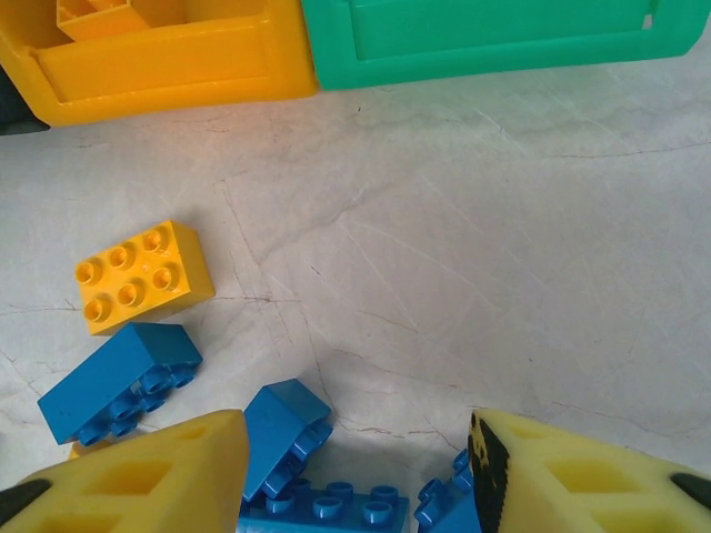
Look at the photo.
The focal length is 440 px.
**Question:** Right or left: which way to slide the gripper toward the yellow lego @ (139, 277)?
**Answer:** left

**Question:** how much further does the gripper need to advance to be level with the yellow lego @ (139, 277)
Give it in inches. Say it as you would aloud.
**Answer:** three inches

